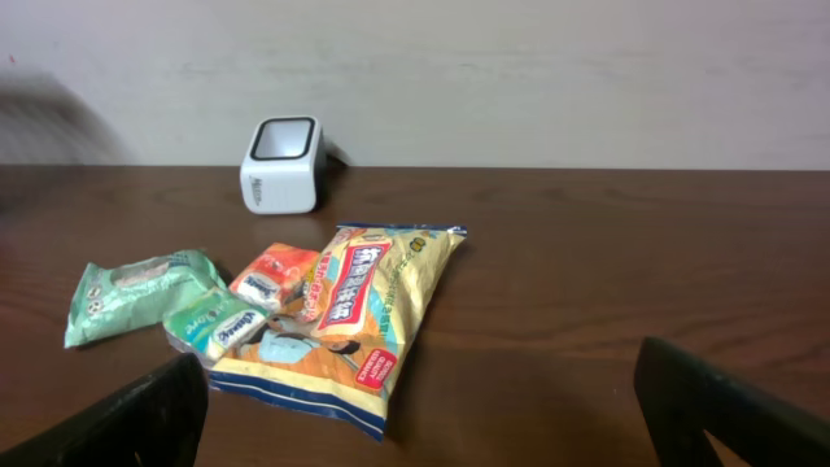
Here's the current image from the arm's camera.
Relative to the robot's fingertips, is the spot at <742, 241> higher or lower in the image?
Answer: higher
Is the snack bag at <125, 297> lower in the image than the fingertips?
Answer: no
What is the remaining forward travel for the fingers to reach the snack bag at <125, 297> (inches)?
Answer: 8.1
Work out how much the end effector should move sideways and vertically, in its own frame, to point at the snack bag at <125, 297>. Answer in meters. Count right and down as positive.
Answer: [-0.228, 0.113]
